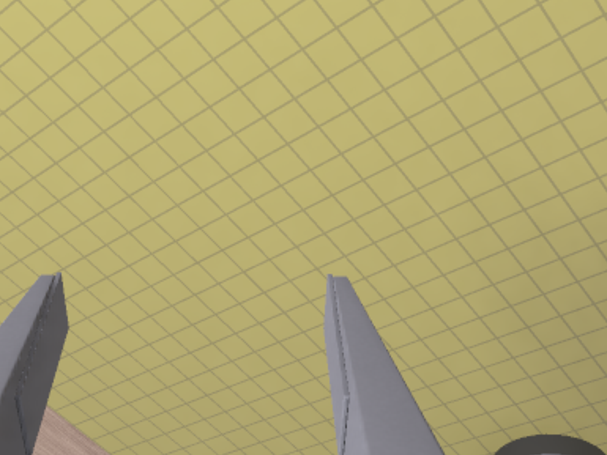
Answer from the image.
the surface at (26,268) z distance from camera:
57.4 centimeters
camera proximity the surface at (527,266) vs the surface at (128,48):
the surface at (128,48)
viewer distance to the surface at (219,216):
51.8 centimeters
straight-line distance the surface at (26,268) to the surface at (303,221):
21.2 centimeters
